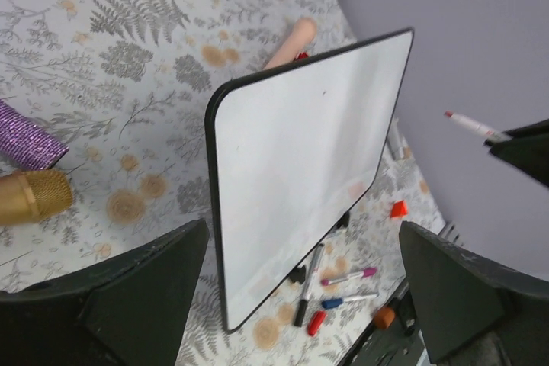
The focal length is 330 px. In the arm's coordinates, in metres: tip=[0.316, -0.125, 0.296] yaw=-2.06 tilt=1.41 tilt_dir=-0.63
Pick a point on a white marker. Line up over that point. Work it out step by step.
White marker: pixel (470, 123)
Spot straight below the gripper: (125, 298)
Offset right in the picture ~ 0.191 m
Offset up in the picture ~ 0.146 m
Picture right, in the arm's axes = (cos(yaw), sin(yaw)) = (cos(-2.06), sin(-2.06)) = (-0.470, -0.883)
Picture up, in the arm's axes = (-sin(yaw), cos(yaw)) = (0.883, -0.470)
Move = offset right * picture right + offset up * picture up = 0.191 * (-0.470, -0.883) + 0.146 * (0.883, -0.470) = (0.039, -0.237) m
Goal = tip + move = (0.316, -0.125) + (0.039, -0.237) = (0.355, -0.362) m
Length of the move = sqrt(0.039**2 + (-0.237)**2) = 0.240 m
Lined up before the move (within 0.02 m)? 0.240 >= 0.02, so no
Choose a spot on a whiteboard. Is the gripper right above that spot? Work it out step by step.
Whiteboard: pixel (296, 122)
Spot straight below the gripper: (125, 298)
Offset right in the picture ~ 0.064 m
Offset up in the picture ~ 0.145 m
Picture right, in the arm's axes = (cos(yaw), sin(yaw)) = (cos(-2.06), sin(-2.06)) = (-0.470, -0.883)
Picture up, in the arm's axes = (-sin(yaw), cos(yaw)) = (0.883, -0.470)
Move = offset right * picture right + offset up * picture up = 0.064 * (-0.470, -0.883) + 0.145 * (0.883, -0.470) = (0.098, -0.125) m
Goal = tip + move = (0.316, -0.125) + (0.098, -0.125) = (0.414, -0.250) m
Length of the move = sqrt(0.098**2 + (-0.125)**2) = 0.159 m
Lined up (within 0.02 m)? 0.159 >= 0.02, so no
